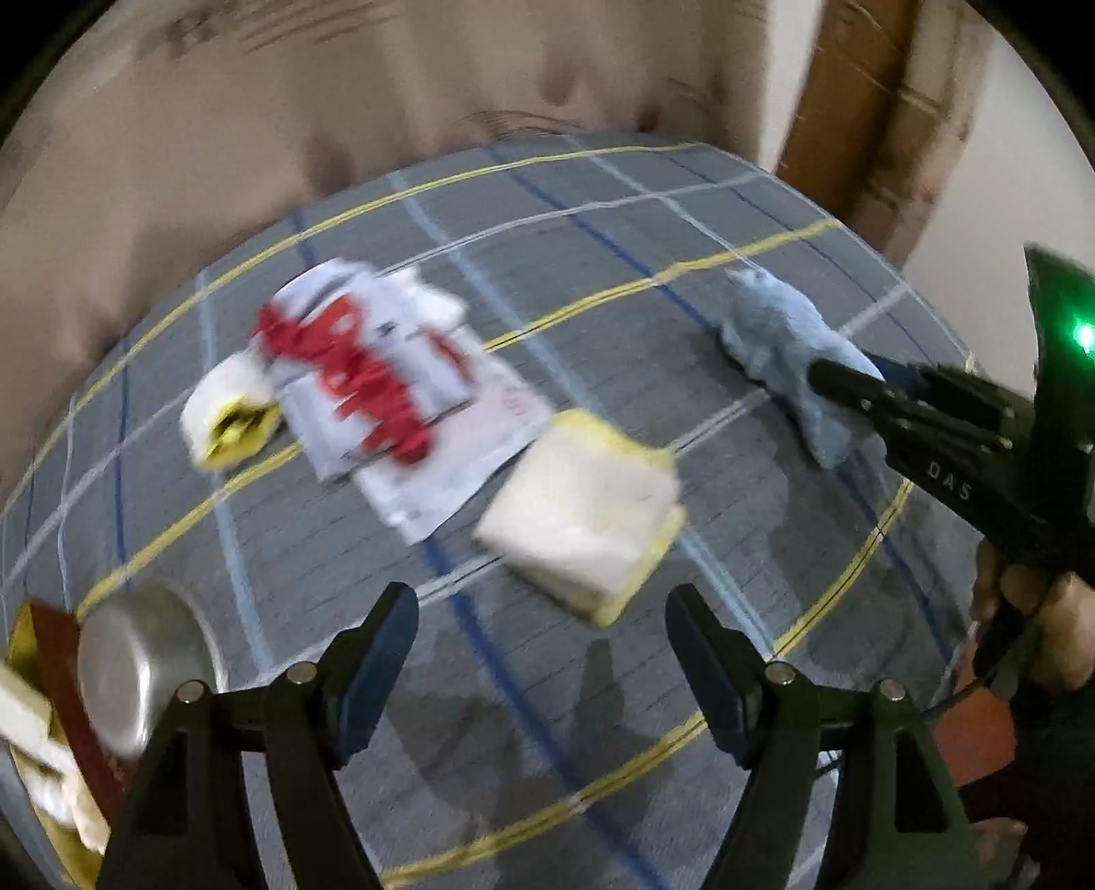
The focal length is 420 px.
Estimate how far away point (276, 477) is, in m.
0.197
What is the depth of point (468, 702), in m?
0.151
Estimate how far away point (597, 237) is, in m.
0.289
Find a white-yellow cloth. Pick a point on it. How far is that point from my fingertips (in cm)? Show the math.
Where the fingertips would meet: at (539, 581), depth ≈ 13.1 cm
White-yellow cloth: at (587, 514), depth ≈ 16.3 cm
Ahead = object depth - fingertip depth = 16.3 - 13.1 = 3.2 cm
Right of the fingertips ≈ 1.9 cm
Down from the fingertips ≈ -1.8 cm
Straight-line distance = √(ahead² + right² + down²) = √(3.2² + 1.9² + (-1.8)²) = 4.1 cm
